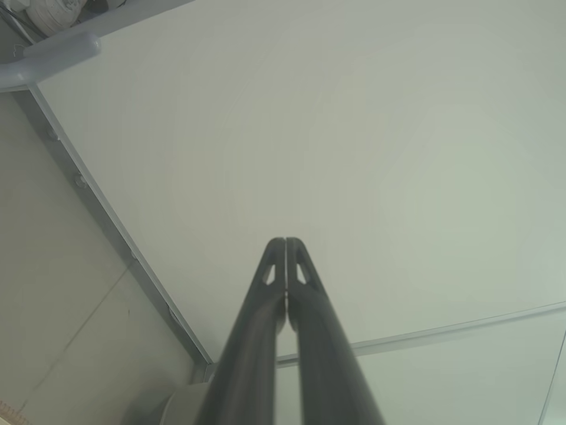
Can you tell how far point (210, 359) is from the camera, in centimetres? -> About 96.8 centimetres from the camera.
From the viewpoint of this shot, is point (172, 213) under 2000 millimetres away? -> yes
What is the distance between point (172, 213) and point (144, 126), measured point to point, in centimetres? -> roughly 20.6 centimetres
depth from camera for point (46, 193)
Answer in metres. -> The depth is 0.629 metres.
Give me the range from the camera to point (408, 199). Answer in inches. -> Somewhere near 26.5 inches.
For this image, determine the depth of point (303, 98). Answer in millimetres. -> About 576 millimetres from the camera.
